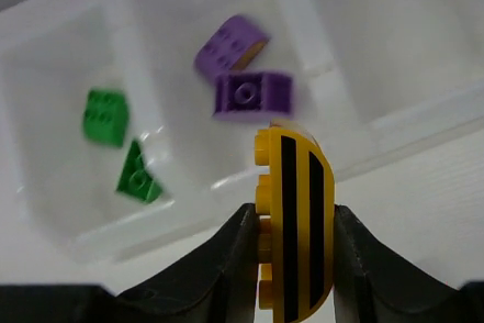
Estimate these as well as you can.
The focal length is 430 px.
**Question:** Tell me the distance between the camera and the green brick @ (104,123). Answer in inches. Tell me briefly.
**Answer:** Somewhere near 14.2 inches.

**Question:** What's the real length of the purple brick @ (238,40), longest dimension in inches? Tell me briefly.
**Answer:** About 2.3 inches, I think.

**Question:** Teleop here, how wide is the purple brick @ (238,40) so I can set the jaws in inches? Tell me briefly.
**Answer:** My estimate is 1.4 inches.

